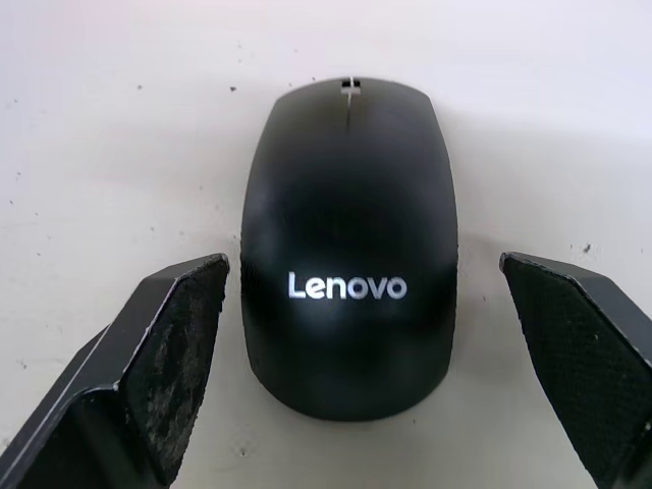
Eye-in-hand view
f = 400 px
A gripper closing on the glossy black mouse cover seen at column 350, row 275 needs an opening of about 5.4 centimeters.
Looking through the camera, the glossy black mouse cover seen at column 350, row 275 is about 8.8 centimeters away.
